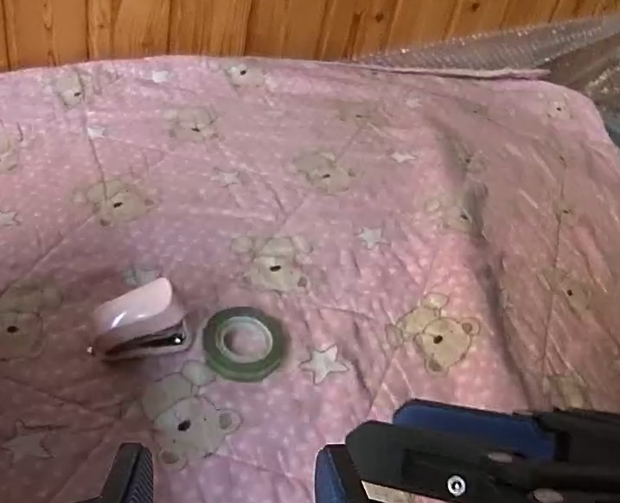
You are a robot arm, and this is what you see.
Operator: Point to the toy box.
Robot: Can't see any toy box
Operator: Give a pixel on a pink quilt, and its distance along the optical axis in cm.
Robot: x=452, y=265, 39.5 cm
